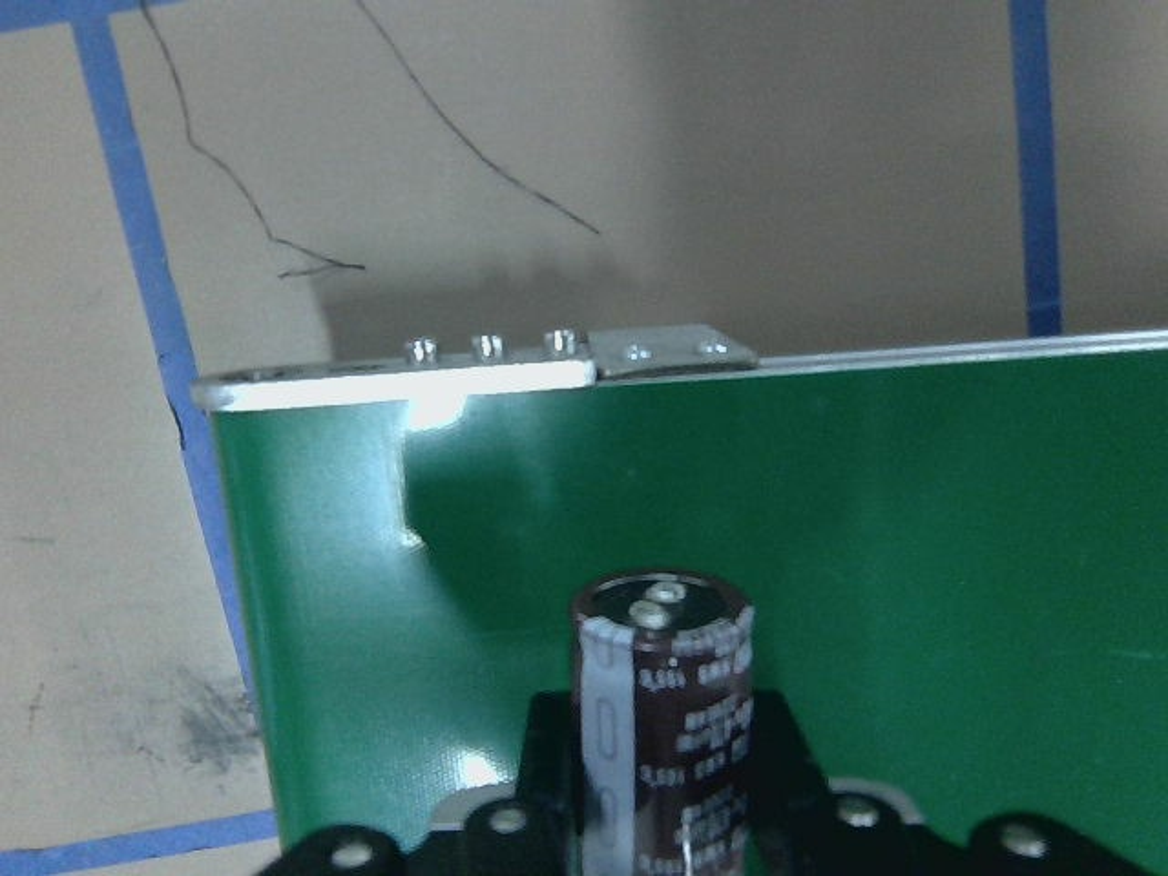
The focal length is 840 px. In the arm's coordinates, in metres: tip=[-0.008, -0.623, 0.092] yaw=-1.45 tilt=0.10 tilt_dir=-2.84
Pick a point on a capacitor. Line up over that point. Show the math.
Capacitor: at (663, 703)
Going straight down, the gripper lands at: (654, 744)
Offset right in the image ~ -0.001 m
Offset up in the image ~ 0.024 m
Image right, in the arm's axes = (cos(yaw), sin(yaw)) = (cos(-1.45), sin(-1.45)) = (0.121, -0.993)
Image up, in the arm's axes = (-sin(yaw), cos(yaw)) = (0.993, 0.121)
Move = offset right * image right + offset up * image up = -0.001 * (0.121, -0.993) + 0.024 * (0.993, 0.121) = (0.024, 0.004) m
New position = tip + move = (-0.008, -0.623) + (0.024, 0.004) = (0.016, -0.619) m
Distance to move = sqrt(0.024**2 + 0.004**2) = 0.024 m
Lined up before moving (within 0.02 m)? 0.024 >= 0.02, so no
